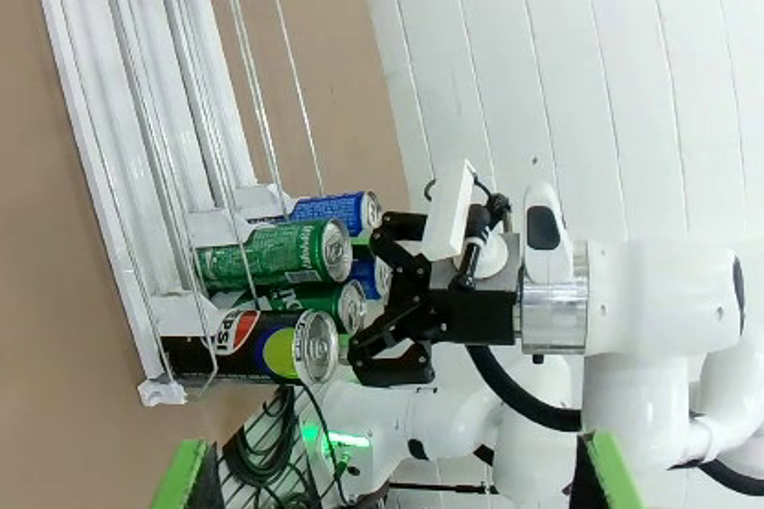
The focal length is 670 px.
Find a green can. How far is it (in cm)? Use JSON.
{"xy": [309, 252], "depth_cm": 50.8}
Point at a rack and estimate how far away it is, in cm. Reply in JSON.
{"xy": [175, 184], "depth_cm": 55.9}
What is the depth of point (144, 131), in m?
0.53
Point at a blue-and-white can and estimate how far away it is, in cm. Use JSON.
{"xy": [359, 208], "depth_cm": 57.5}
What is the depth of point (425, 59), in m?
1.91
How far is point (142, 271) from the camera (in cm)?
51.8
